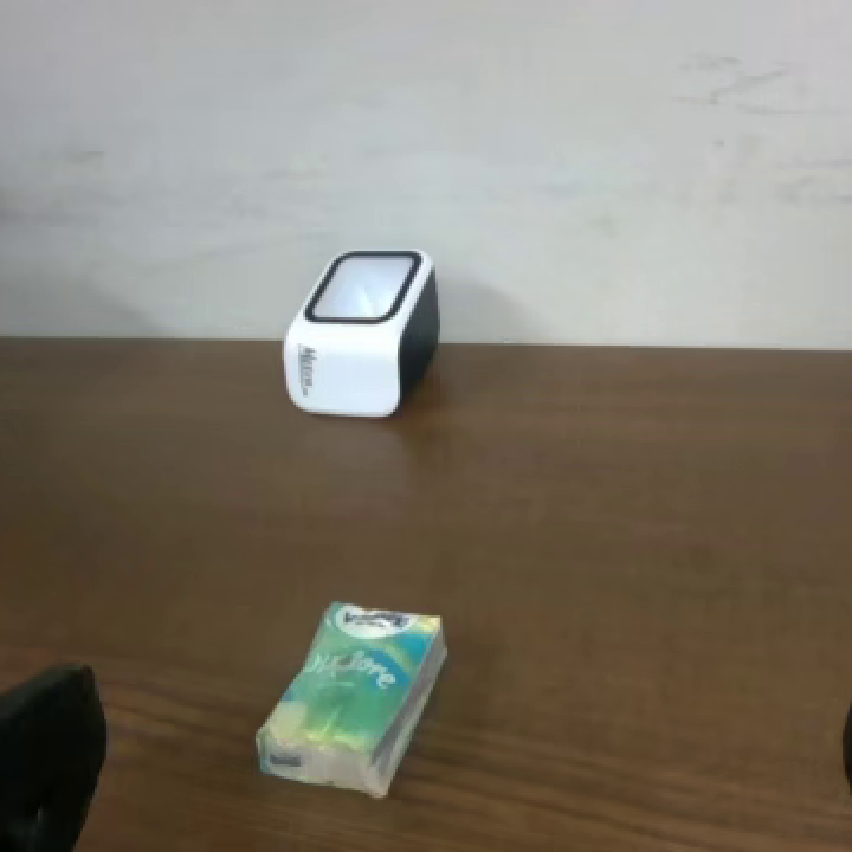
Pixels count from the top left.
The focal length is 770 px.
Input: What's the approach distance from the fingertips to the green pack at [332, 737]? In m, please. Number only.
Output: 0.132
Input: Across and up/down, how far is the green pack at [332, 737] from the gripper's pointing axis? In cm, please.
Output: left: 5.1 and down: 14.6
